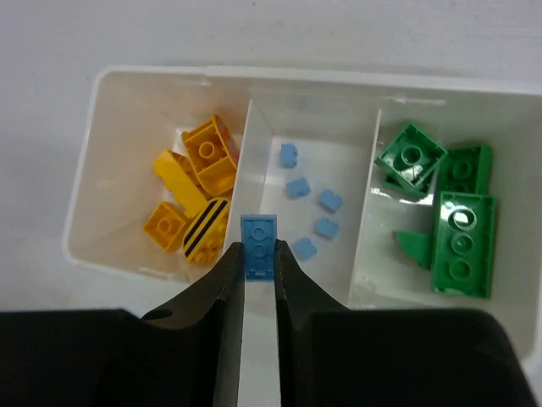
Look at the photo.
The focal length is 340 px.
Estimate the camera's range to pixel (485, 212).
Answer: About 20.7 cm from the camera.
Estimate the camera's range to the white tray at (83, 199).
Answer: About 23.8 cm from the camera.
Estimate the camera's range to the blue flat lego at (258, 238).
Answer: About 14.3 cm from the camera.
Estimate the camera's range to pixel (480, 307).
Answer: About 20.4 cm from the camera.
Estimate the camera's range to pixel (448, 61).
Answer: About 26.2 cm from the camera.
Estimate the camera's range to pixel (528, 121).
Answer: About 17.9 cm from the camera.
